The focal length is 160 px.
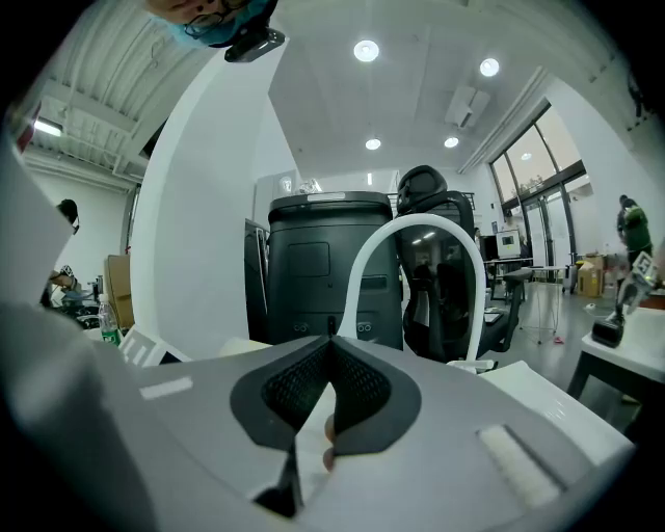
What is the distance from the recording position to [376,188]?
610.2cm

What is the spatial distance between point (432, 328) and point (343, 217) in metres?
0.608

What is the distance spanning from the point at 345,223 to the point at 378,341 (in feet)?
1.534

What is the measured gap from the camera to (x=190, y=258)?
0.262 metres

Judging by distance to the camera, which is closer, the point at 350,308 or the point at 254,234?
the point at 350,308

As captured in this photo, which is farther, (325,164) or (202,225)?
(325,164)

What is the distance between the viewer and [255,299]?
87.5 centimetres

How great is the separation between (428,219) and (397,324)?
51.0cm

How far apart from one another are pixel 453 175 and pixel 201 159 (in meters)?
7.932

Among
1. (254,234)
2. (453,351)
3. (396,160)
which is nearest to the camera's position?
(453,351)

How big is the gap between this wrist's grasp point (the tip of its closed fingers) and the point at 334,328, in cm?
49.7

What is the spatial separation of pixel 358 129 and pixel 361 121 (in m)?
0.312

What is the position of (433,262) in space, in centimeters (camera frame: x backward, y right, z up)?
(-62.6, 44.6, -0.4)

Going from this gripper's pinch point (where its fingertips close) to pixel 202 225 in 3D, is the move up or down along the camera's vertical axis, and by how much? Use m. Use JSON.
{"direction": "up", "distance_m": 0.133}

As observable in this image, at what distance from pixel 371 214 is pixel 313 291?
1.214 feet

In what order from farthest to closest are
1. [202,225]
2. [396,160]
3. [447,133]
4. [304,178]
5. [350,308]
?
[304,178] → [396,160] → [447,133] → [202,225] → [350,308]

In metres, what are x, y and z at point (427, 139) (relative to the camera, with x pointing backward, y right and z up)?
(-4.228, 3.347, 4.306)

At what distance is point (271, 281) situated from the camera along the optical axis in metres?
0.624

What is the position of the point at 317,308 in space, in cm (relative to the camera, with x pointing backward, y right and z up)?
(-57.2, -5.7, -17.4)

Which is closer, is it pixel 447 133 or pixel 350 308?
pixel 350 308

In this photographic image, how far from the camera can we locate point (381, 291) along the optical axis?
0.572 m

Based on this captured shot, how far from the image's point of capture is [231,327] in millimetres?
358

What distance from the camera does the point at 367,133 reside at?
4366 millimetres

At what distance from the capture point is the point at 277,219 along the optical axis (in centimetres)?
62.2

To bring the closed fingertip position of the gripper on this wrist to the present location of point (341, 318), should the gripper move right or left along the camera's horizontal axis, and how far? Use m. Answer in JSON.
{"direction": "right", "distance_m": 0.039}

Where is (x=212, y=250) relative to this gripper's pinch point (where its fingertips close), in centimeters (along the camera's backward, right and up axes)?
(-21.3, -27.8, 7.8)

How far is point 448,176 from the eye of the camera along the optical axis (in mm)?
5143
